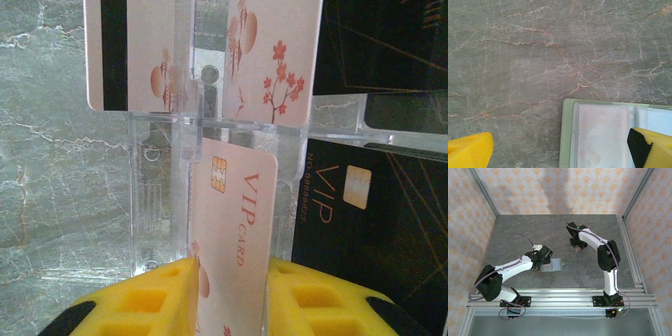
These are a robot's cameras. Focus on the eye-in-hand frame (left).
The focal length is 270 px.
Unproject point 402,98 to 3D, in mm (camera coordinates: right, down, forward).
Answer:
(42, -16, 65)

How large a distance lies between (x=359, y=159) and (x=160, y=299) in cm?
6.4

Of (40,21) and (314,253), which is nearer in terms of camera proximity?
(314,253)

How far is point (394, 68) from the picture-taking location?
0.065 m

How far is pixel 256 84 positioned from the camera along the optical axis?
0.273ft

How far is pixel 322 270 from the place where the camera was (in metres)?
0.087

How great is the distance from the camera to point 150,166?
135 millimetres

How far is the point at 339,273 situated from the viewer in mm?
81

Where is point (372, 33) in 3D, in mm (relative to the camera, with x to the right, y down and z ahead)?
(38, -34, 70)

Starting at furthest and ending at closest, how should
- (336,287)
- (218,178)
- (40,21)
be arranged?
(40,21) > (218,178) > (336,287)

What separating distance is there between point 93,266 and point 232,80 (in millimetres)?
119

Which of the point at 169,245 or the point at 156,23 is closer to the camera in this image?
the point at 156,23

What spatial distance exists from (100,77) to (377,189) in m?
0.083

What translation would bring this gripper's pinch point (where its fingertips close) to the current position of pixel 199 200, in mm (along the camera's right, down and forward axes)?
(-10, -23, 6)

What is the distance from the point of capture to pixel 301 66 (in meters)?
0.066

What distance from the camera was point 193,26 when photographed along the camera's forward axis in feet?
0.387

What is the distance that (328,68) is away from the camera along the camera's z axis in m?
0.085

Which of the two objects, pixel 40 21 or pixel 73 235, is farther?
pixel 73 235

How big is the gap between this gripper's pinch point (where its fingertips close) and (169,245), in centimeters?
6.1

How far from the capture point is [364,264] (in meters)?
0.072

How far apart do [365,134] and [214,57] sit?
0.074m

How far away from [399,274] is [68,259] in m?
0.146

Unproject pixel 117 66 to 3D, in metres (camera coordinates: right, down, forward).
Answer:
(-0.034, -0.031, 0.085)

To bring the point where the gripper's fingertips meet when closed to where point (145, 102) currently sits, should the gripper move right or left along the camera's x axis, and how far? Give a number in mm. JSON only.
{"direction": "left", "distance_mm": 31}

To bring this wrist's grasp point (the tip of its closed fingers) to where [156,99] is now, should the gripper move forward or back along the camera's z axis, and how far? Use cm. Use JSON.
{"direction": "forward", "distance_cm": 1.7}

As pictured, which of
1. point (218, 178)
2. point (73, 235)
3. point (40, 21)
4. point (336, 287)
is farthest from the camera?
point (73, 235)

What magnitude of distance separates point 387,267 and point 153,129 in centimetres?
10.8
